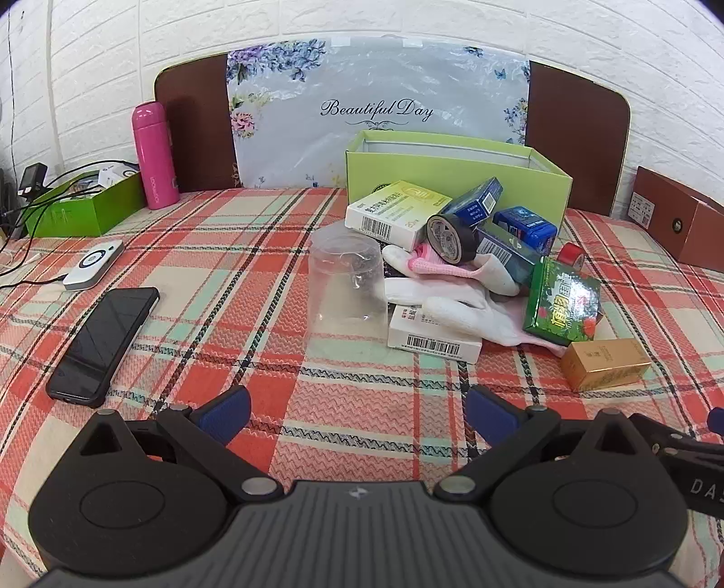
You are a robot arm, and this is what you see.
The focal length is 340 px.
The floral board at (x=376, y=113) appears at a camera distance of 45 centimeters.
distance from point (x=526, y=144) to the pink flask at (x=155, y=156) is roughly 62 centimeters
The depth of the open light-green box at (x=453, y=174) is 35 centimeters.
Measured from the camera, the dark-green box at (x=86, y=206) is 39 centimeters away.
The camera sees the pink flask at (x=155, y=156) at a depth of 46 centimeters.
